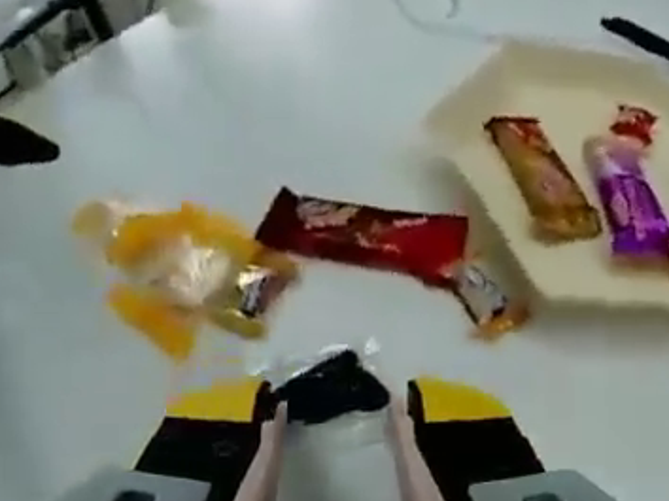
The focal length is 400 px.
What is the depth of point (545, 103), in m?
0.235
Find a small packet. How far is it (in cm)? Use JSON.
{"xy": [556, 205], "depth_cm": 16.6}
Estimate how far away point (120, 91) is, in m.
0.373
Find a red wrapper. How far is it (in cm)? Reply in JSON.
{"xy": [422, 246], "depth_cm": 17.2}
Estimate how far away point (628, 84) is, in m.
0.221
